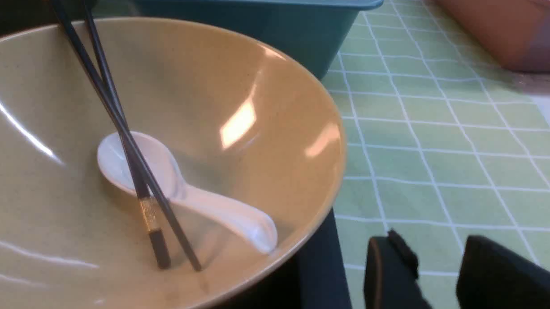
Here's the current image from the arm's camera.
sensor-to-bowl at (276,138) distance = 11 inches
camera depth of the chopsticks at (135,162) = 10 inches
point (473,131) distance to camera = 15 inches
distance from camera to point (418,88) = 16 inches
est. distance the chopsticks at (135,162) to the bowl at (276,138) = 4 inches
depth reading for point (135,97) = 11 inches
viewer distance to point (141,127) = 12 inches
